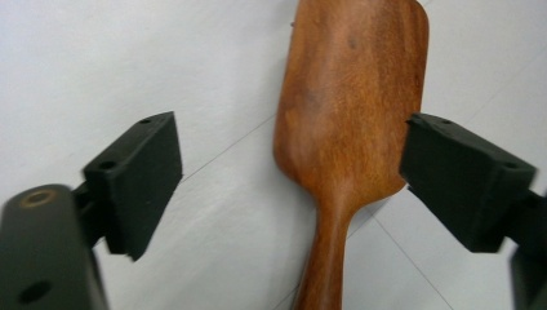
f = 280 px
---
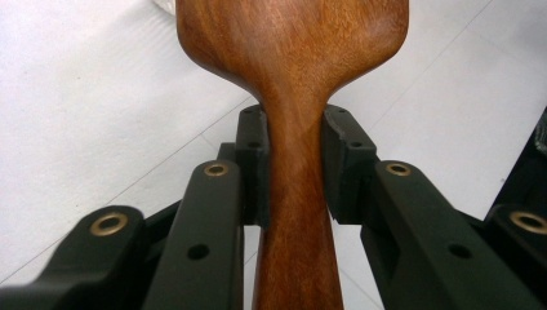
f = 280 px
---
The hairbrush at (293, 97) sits 3.6 inches from the camera.
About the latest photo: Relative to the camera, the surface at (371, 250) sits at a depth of 3.1 inches.
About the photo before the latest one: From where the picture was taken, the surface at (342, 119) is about 5.9 inches away.
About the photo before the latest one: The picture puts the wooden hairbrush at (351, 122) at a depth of 5.9 inches.
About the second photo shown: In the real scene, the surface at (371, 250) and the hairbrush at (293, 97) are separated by 2.0 inches, point to point.
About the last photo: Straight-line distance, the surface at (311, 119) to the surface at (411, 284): 2.2 inches.
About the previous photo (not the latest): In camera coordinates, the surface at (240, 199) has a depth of 6.9 inches.
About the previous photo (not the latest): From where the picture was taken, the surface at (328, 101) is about 5.9 inches away.
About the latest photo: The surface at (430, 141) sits 9.5 inches from the camera.
